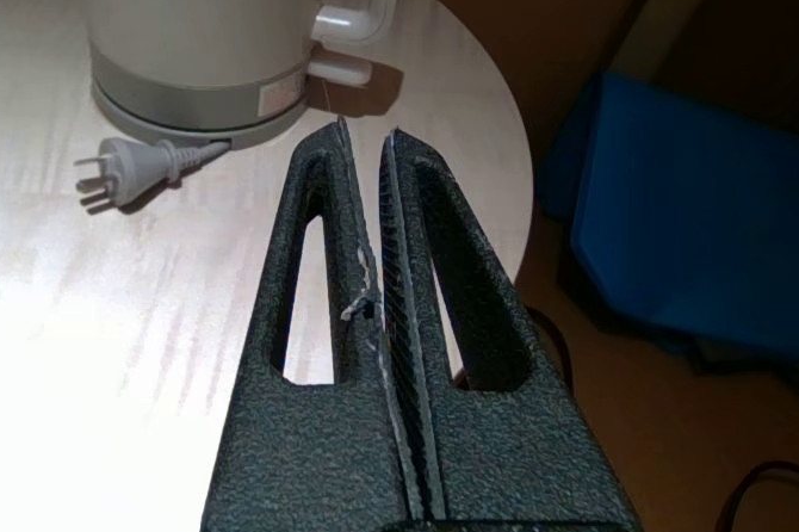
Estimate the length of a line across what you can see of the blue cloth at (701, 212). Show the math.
Physical size ≈ 22.4 cm
Edges: (662, 327), (734, 116)
Size in the image = √((734 - 662)² + (327 - 116)²) = 223 px
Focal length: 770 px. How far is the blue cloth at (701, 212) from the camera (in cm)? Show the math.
Distance = focal length · physical size / size in the image = 770 · 22.4 / 223 = 77.3 cm
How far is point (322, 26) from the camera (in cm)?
42.9
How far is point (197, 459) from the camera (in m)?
0.323
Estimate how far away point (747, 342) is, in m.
0.722
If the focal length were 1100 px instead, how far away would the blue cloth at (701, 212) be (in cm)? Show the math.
Distance = focal length · physical size / size in the image = 1100 · 22.4 / 223 = 110.5 cm
